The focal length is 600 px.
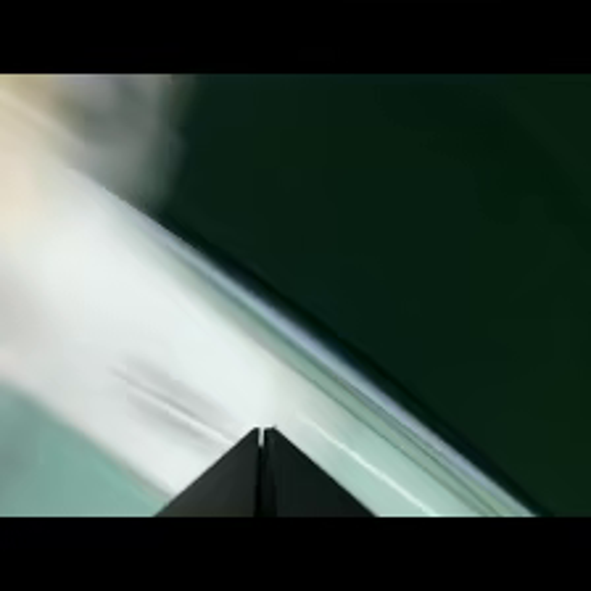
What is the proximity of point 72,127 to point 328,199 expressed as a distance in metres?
0.15

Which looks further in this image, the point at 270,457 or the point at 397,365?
the point at 397,365

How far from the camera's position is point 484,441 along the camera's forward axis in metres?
0.33

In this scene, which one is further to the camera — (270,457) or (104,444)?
(104,444)

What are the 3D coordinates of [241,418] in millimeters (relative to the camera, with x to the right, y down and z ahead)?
(-8, 49, 329)

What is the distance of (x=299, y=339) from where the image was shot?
33.2 centimetres

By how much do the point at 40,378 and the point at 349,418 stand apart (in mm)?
170

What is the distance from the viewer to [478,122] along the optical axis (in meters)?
0.34

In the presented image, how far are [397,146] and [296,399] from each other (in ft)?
0.50

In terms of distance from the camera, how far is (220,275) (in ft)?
1.10

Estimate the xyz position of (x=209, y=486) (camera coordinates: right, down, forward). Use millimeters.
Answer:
(-11, 38, 146)

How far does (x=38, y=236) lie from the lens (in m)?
0.33

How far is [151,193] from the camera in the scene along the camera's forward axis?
1.106ft

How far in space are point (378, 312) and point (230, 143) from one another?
0.13 meters

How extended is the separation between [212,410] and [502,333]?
164 millimetres

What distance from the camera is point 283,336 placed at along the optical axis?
13.07 inches

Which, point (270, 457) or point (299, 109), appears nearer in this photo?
point (270, 457)

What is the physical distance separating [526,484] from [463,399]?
55mm

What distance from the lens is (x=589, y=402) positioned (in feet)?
1.08

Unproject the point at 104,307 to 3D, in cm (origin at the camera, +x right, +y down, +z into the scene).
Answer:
(-8.3, -1.2, 33.1)

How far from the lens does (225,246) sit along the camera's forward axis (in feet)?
1.10
